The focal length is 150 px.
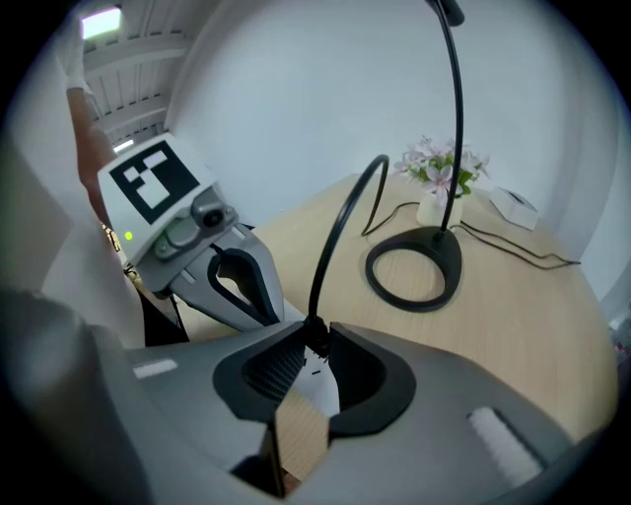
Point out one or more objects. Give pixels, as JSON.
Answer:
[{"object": "white box", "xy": [514, 205]}]

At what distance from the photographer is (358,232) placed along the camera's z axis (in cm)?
32.0

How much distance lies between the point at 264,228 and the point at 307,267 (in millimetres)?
219

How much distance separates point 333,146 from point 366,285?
2.959 ft

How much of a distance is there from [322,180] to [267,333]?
3.498 feet

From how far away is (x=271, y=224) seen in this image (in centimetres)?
41.9

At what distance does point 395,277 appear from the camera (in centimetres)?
21.1

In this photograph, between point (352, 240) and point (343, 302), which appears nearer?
point (343, 302)

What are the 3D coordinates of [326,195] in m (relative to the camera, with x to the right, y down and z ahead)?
(0.038, -0.207, 0.538)

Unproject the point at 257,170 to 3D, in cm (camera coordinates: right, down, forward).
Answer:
(-56.9, -78.3, 128.4)

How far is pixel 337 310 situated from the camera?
18.8 centimetres

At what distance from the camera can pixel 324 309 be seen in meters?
0.19

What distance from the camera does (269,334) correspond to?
0.08m

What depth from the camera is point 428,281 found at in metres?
0.19

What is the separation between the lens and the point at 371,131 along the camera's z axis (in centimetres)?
63.1

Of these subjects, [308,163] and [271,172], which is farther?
[271,172]

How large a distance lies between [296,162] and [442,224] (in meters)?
1.07

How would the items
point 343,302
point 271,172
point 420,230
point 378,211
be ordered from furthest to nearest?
1. point 271,172
2. point 378,211
3. point 420,230
4. point 343,302
